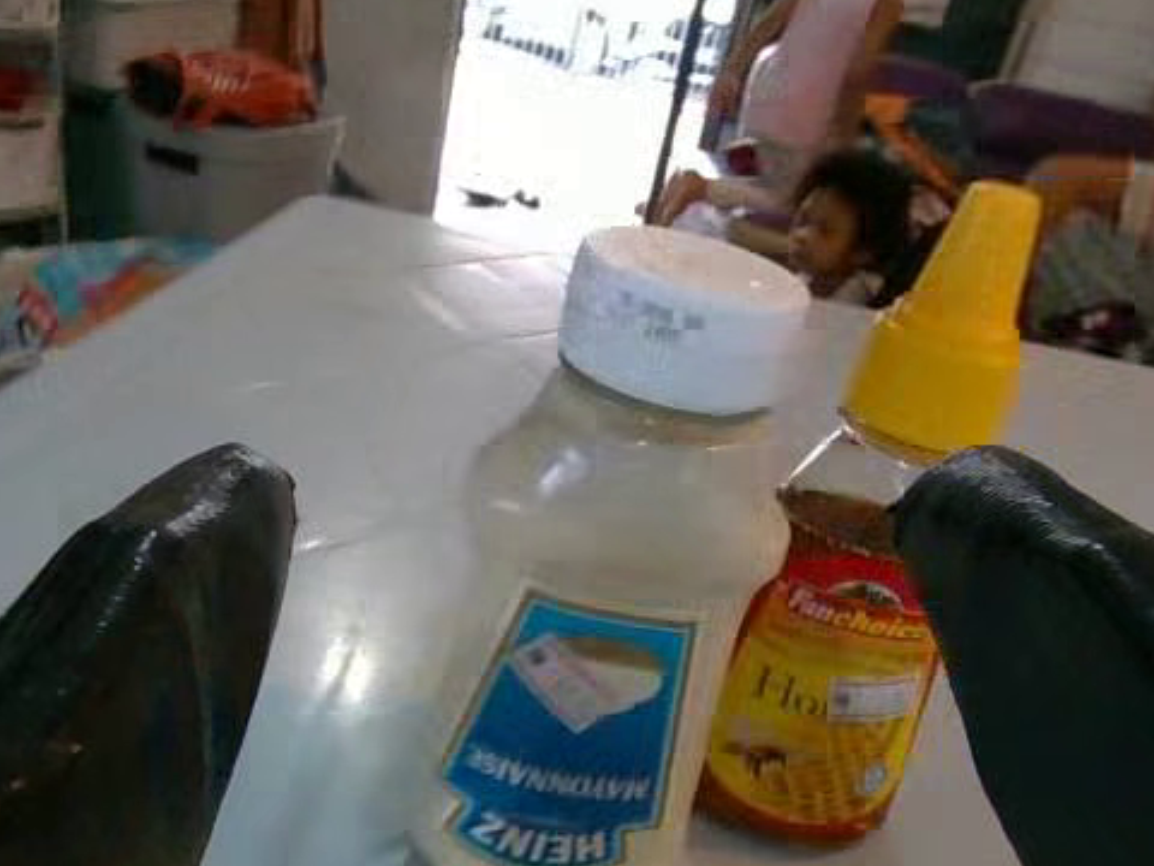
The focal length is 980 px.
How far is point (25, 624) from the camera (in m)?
0.068
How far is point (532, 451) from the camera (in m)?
0.186
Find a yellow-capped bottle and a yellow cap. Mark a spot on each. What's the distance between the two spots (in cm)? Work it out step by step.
Yellow-capped bottle: pixel (825, 691), depth ≈ 21.8 cm
Yellow cap: pixel (934, 386), depth ≈ 20.4 cm
Offset across the image ≈ 7.0 cm
Depth offset = 21.8 − 20.4 = 1.4 cm
Total distance = √(offset across the image² + depth offset²) = √(7.0² + 1.4²) = 7.1 cm
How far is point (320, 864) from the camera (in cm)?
21.6
